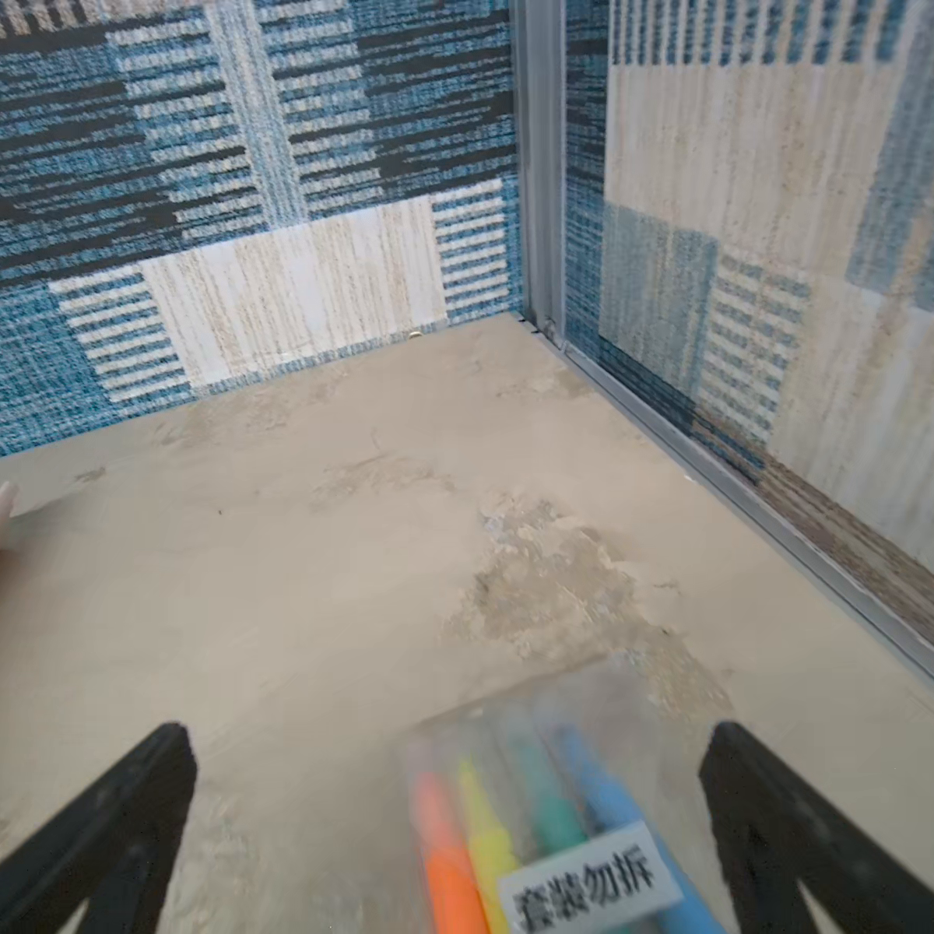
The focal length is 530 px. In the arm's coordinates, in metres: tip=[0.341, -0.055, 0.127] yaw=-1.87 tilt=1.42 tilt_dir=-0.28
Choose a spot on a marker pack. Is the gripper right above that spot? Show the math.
Marker pack: pixel (542, 809)
Spot straight below the gripper: below the picture
Offset right in the picture ~ 0.019 m
Offset up in the picture ~ 0.031 m
Picture right, in the arm's axes = (cos(yaw), sin(yaw)) = (cos(-1.87), sin(-1.87)) = (-0.295, -0.956)
Picture up, in the arm's axes = (-sin(yaw), cos(yaw)) = (0.956, -0.295)
Move = offset right * picture right + offset up * picture up = 0.019 * (-0.295, -0.956) + 0.031 * (0.956, -0.295) = (0.024, -0.027) m
New position = tip + move = (0.341, -0.055) + (0.024, -0.027) = (0.365, -0.082) m
Length of the move = sqrt(0.024**2 + (-0.027)**2) = 0.036 m
Lined up (within 0.02 m)? 0.036 >= 0.02, so no
